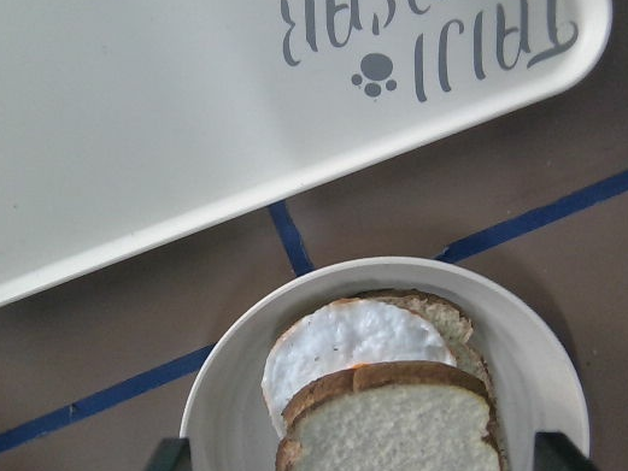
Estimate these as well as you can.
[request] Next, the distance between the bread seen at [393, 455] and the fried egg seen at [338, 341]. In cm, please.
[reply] 5.5cm
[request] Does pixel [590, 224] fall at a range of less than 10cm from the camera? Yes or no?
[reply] no
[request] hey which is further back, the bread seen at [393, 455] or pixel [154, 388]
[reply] pixel [154, 388]
